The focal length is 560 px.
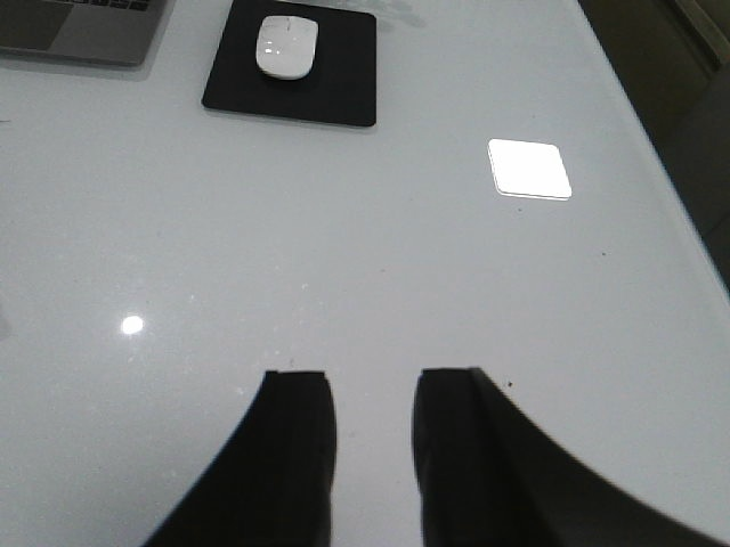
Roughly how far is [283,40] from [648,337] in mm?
428

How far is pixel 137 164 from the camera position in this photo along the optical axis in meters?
0.466

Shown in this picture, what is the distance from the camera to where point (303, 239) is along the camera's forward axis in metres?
0.440

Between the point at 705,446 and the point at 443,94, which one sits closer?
the point at 705,446

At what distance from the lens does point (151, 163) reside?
0.469 m

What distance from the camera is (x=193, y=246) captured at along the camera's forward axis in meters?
0.422

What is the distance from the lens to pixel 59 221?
1.378ft

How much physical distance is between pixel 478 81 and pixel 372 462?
1.407 ft

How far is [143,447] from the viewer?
32.9 centimetres

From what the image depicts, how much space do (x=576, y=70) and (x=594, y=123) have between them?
0.097 metres

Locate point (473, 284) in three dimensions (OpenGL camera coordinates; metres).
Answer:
(0.087, -0.019, -0.435)

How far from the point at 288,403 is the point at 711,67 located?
3.648 ft

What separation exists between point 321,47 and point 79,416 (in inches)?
17.17

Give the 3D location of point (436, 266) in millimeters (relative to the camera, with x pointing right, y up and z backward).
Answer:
(59, -4, -441)

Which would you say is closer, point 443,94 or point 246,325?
point 246,325

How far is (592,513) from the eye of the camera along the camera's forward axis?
0.067m

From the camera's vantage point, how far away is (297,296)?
406 mm

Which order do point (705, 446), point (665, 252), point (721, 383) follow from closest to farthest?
point (705, 446), point (721, 383), point (665, 252)

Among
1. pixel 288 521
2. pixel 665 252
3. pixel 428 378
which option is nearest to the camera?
pixel 288 521

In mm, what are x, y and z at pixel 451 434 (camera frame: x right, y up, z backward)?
(14, -28, -90)

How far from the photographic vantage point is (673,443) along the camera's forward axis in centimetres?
37.6

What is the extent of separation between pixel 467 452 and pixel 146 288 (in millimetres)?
350
